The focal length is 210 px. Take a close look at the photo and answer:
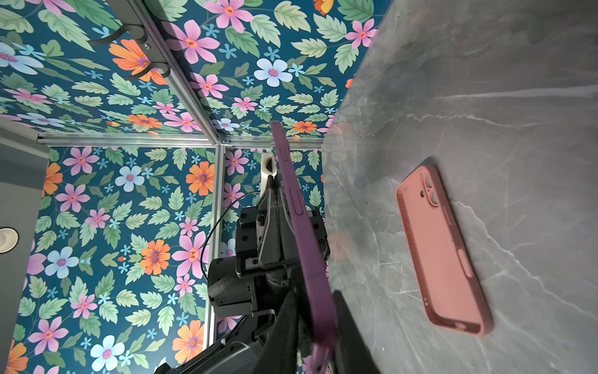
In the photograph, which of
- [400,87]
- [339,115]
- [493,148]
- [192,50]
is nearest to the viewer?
[493,148]

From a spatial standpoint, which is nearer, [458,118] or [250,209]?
[458,118]

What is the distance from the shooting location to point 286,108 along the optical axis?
630 millimetres

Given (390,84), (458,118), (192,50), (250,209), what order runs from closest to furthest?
(458,118) → (250,209) → (390,84) → (192,50)

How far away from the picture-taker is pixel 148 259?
70.1cm

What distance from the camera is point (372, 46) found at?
374 mm

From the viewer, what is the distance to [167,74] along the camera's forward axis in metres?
0.402

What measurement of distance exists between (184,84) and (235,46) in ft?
0.507

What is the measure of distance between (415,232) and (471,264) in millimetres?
74

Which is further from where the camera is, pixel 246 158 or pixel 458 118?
pixel 246 158

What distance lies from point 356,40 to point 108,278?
0.962 metres

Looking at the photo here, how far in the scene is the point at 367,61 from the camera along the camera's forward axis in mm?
389

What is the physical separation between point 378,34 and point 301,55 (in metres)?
0.163

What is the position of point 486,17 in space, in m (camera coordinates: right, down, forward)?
(0.140, -0.124, 0.169)

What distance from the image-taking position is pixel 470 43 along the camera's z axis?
18.2cm

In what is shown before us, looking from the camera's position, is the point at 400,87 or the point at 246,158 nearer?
the point at 400,87

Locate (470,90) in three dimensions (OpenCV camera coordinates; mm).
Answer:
(137, -74, 182)

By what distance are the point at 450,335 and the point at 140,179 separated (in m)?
0.934

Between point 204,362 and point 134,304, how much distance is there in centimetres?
58.5

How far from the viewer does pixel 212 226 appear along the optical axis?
733mm

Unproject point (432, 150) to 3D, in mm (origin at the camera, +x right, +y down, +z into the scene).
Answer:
(131, -31, 229)

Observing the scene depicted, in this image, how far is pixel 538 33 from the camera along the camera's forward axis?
5.29 inches

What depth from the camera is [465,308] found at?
0.191m
